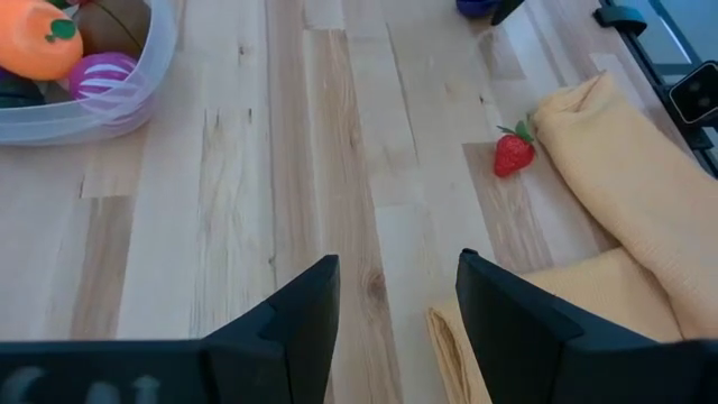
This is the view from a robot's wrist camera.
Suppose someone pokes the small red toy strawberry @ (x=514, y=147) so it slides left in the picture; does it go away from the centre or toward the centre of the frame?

Toward the centre

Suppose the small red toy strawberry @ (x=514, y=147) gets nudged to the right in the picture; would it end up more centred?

No

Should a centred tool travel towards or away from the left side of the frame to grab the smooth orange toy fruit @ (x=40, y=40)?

Towards

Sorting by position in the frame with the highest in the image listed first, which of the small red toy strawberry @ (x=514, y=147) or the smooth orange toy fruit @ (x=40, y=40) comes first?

The smooth orange toy fruit

